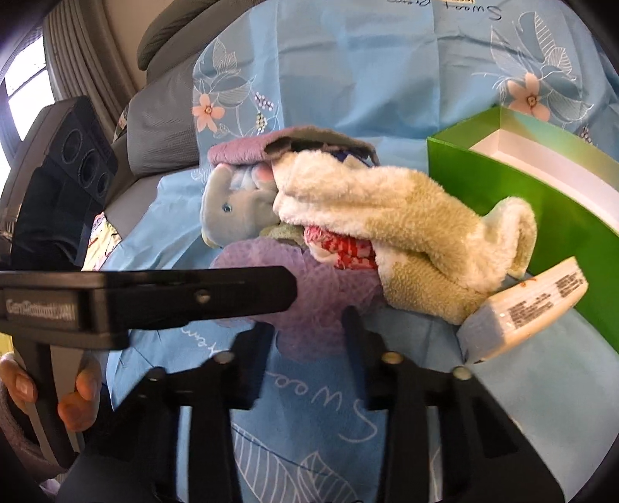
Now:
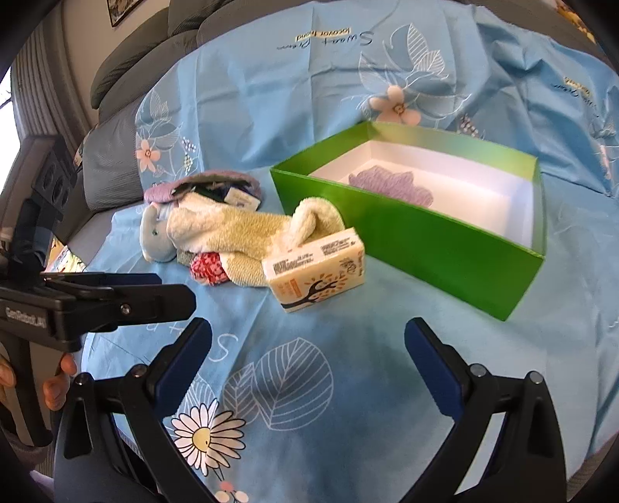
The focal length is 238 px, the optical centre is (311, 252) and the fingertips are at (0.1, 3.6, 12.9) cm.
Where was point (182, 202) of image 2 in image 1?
[280, 164]
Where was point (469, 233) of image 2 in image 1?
out of view
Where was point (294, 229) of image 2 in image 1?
[507, 242]
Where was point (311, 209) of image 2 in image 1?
[520, 214]
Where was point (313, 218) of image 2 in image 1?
[520, 228]
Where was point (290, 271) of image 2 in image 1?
[532, 321]
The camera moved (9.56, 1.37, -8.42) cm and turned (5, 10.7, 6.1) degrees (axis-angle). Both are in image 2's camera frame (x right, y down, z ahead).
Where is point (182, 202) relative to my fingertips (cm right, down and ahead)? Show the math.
In image 1: (280, 164)
Lens distortion: too large to triangulate
Depth by eye ~ 26.8 cm
Right of the camera ~ -16.6 cm
Down from the camera ~ -6.5 cm
Offset = (right, down, depth) - fingertips = (-16.6, -6.5, 26.8) - (0.1, 3.6, 12.9) = (-16.7, -10.1, 13.9) cm
Between the fingers? no
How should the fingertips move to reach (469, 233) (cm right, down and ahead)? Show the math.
In image 1: out of view, so can't triangulate
Depth by eye ~ 12.3 cm
Right of the camera ~ 9.8 cm
Down from the camera ~ -1.2 cm
Offset = (right, down, depth) - fingertips = (9.8, -1.2, 12.3) - (0.1, 3.6, 12.9) = (9.7, -4.8, -0.6) cm
Between the fingers? no
